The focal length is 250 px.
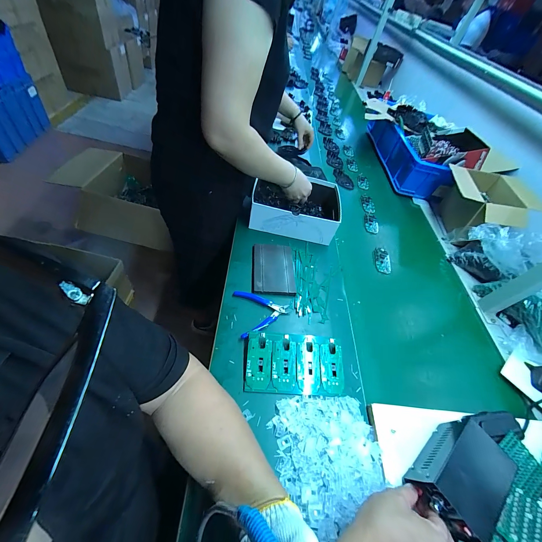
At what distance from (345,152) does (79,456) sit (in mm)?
1270

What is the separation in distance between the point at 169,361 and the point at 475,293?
0.836 metres

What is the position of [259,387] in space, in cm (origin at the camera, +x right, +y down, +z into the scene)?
(-2.1, 20.8, 44.4)

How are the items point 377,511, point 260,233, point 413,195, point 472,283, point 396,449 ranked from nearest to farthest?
point 377,511, point 396,449, point 260,233, point 472,283, point 413,195

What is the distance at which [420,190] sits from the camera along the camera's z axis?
1005 mm

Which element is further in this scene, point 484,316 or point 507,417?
point 484,316

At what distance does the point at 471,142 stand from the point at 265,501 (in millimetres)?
1386

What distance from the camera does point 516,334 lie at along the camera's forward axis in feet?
2.122

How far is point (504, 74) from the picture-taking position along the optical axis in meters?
1.325

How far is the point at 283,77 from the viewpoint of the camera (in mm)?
471

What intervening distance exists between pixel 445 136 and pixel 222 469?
1384 millimetres

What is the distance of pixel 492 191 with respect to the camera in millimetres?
957

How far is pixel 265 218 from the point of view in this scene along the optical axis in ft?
2.126

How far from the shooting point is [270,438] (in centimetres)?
40.5

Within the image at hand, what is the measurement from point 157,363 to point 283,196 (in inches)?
22.99

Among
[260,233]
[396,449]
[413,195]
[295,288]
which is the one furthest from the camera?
[413,195]

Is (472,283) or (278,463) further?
(472,283)

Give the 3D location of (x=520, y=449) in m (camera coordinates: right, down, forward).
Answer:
(0.442, 0.316, 0.441)

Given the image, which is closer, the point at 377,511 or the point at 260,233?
the point at 377,511

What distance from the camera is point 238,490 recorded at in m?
0.296

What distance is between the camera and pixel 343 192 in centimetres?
94.8

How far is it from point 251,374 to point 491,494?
1.262 ft

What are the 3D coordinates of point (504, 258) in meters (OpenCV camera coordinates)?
(0.668, -0.036, 0.715)
